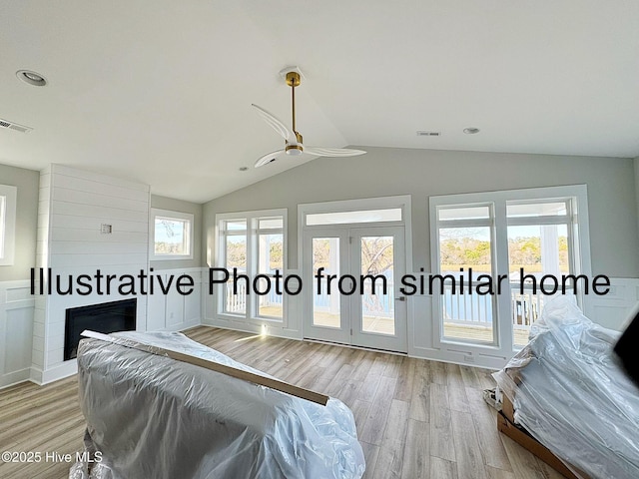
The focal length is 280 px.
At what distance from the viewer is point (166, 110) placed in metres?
2.83

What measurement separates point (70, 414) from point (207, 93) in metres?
3.34

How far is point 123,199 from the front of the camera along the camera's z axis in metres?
4.15

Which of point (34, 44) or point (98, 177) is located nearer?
point (34, 44)

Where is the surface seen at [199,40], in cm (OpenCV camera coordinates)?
(-92, -152, 213)

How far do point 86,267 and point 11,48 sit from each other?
2.62 m

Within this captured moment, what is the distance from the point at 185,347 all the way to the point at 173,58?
89.8 inches

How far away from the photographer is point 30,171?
346 cm

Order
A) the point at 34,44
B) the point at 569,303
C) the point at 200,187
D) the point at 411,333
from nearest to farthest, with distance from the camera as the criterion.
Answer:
the point at 34,44, the point at 569,303, the point at 411,333, the point at 200,187

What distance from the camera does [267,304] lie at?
529 centimetres

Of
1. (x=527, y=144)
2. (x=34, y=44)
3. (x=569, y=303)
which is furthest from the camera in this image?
(x=527, y=144)

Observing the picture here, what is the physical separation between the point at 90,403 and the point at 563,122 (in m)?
4.44

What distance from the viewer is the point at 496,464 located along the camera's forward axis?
2.05 meters

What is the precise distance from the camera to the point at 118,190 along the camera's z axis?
161 inches

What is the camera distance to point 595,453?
171 centimetres

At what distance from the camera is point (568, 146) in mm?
3184

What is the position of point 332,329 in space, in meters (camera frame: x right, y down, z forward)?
(0.22, 1.49, 4.62)

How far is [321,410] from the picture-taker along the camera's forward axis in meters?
1.53

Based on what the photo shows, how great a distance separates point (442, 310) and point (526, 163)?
2226 millimetres

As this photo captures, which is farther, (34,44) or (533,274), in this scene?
(533,274)

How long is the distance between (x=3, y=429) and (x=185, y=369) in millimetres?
2402

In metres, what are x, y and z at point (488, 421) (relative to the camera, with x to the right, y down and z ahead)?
(1.54, 1.66, 2.55)

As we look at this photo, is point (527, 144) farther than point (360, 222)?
No
